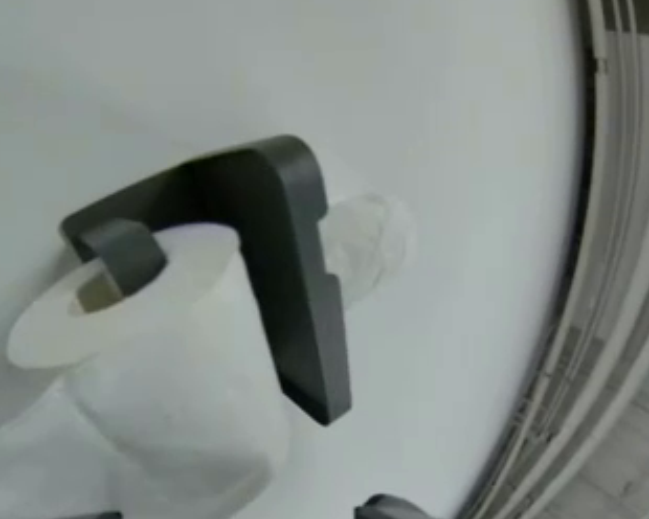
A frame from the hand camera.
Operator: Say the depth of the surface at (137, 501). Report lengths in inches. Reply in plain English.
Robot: The distance between the lens and the surface at (137, 501) is 2.4 inches.
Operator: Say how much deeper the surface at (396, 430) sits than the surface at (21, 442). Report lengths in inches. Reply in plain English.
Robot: The depth of the surface at (396, 430) exceeds that of the surface at (21, 442) by 17.2 inches.
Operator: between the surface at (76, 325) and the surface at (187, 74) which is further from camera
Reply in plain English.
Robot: Measured from the camera, the farther of the surface at (76, 325) and the surface at (187, 74) is the surface at (187, 74).
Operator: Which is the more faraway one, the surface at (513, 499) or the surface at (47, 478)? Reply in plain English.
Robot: Out of the surface at (513, 499) and the surface at (47, 478), the one further from the camera is the surface at (513, 499).
